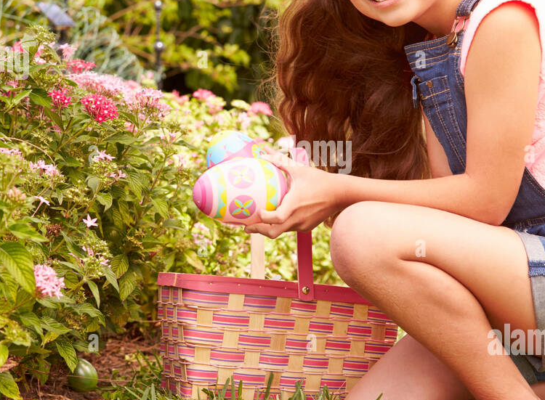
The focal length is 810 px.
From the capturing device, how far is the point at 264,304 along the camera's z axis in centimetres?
215

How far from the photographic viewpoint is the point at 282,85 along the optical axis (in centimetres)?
258

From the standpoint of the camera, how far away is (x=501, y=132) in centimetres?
193

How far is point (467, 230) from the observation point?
192 cm

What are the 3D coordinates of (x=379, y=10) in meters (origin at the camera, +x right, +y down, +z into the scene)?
(0.28, -0.50, 2.13)

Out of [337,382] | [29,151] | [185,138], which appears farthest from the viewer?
[185,138]

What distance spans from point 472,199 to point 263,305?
61 cm

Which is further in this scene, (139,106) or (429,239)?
(139,106)

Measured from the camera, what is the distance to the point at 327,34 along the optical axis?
2.47 metres

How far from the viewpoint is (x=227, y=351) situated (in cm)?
215

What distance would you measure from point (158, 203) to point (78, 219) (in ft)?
0.77

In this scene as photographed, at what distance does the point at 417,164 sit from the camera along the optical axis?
8.21 ft

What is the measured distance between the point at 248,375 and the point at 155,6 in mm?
4628

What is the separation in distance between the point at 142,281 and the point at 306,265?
0.60 metres

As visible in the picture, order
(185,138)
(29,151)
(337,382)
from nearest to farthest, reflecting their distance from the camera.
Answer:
1. (29,151)
2. (337,382)
3. (185,138)

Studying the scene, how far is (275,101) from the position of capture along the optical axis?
270 centimetres

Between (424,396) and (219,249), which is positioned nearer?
(424,396)

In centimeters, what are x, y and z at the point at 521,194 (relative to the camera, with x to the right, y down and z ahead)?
(64, -1, 205)

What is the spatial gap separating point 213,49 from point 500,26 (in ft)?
19.2

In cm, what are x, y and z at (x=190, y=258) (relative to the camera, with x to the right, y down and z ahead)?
(-26, 19, 262)

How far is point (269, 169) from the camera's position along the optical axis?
199 centimetres

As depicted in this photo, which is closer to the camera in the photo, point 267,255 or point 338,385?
point 338,385

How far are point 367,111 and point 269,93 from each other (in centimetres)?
80
